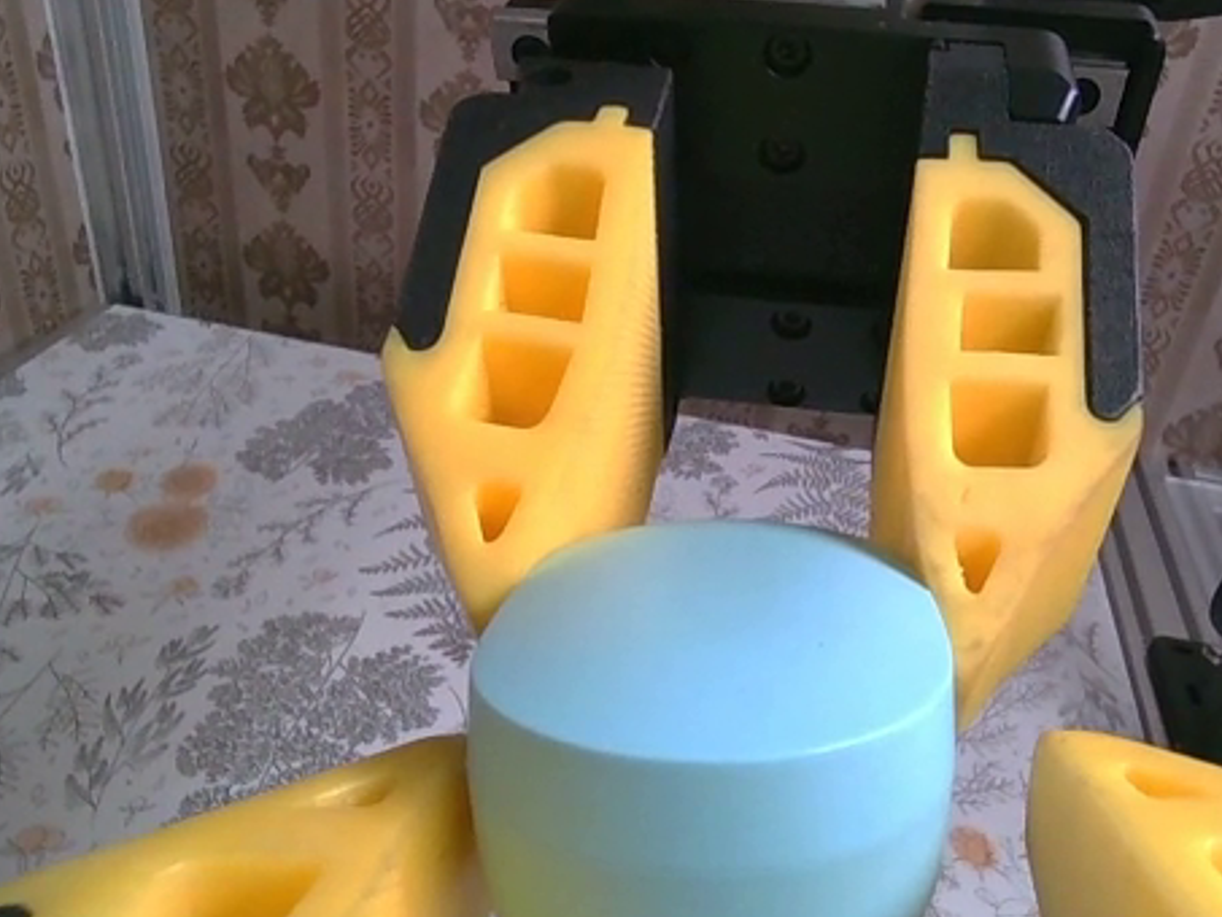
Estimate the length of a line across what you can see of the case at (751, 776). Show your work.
Physical size ≈ 3.6 cm
Opposite edges: (470, 776), (953, 776)
Size in pixels = 953 − 470 = 483 px
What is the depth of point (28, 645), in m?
0.484
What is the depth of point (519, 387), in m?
0.116
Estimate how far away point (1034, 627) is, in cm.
10.6
